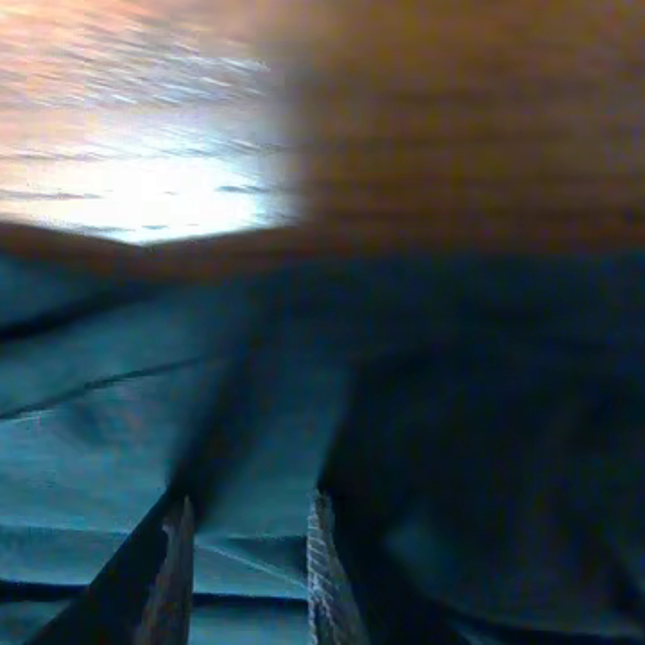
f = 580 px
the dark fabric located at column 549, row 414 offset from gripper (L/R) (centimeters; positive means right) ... +4.4
